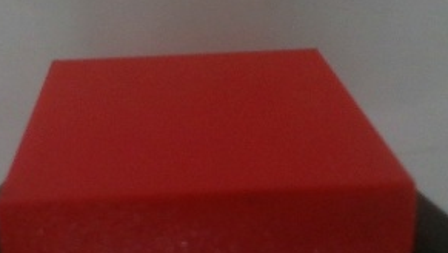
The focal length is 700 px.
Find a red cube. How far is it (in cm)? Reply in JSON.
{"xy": [207, 198], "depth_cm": 8.1}
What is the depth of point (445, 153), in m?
0.154
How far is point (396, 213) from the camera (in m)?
0.087
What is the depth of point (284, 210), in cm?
8.3
